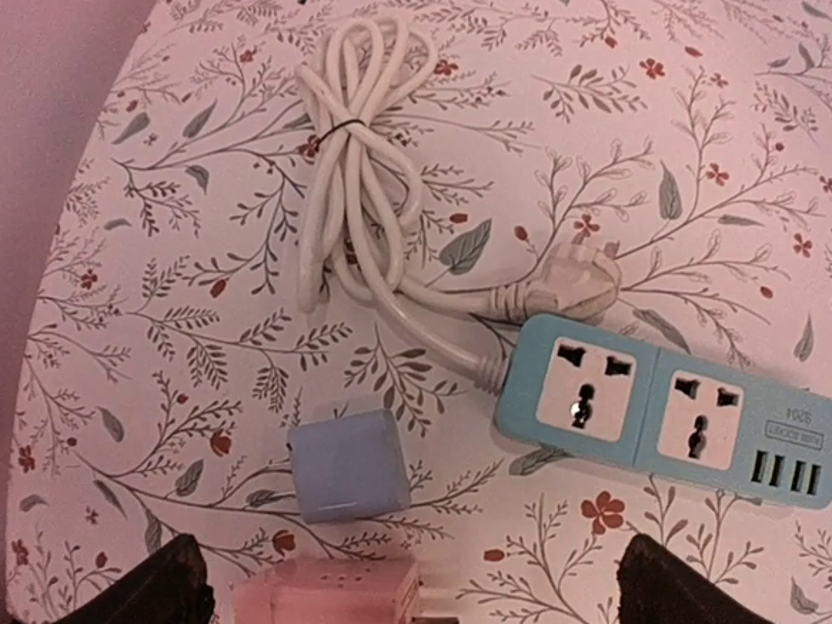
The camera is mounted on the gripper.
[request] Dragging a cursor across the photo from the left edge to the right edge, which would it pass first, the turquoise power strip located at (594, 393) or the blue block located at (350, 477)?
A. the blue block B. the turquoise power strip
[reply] A. the blue block
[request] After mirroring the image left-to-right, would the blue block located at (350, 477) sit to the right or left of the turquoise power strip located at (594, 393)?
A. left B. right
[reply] B. right
